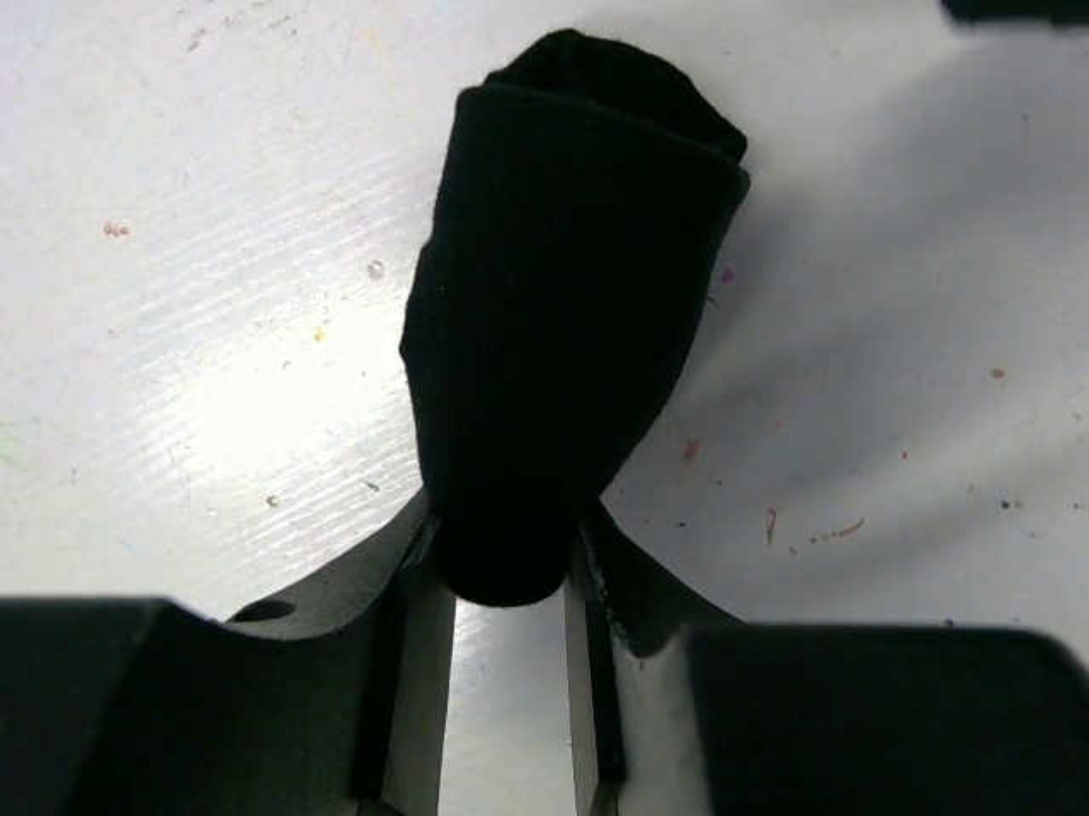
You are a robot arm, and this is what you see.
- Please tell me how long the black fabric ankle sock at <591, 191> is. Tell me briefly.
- It measures roughly 4.1 inches.
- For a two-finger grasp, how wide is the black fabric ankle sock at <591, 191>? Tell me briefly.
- roughly 1.9 inches
